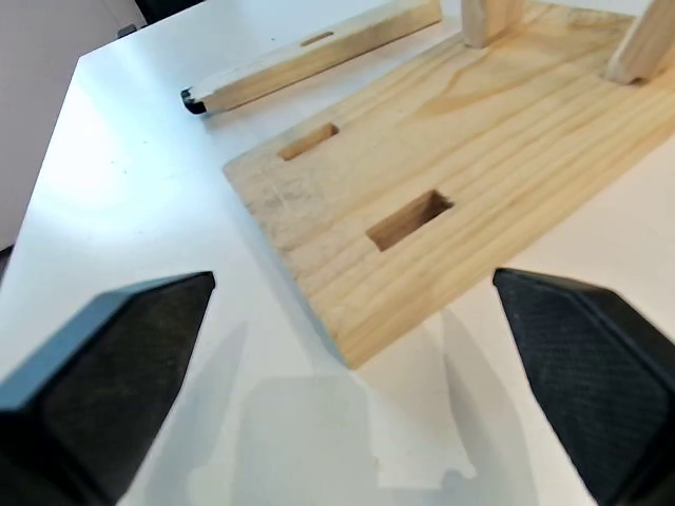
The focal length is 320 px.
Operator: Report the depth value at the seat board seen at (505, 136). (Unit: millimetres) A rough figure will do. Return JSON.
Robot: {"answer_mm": 143}
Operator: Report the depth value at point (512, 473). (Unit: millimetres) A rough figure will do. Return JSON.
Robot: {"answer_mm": 94}
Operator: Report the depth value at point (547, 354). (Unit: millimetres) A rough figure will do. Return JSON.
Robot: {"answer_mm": 74}
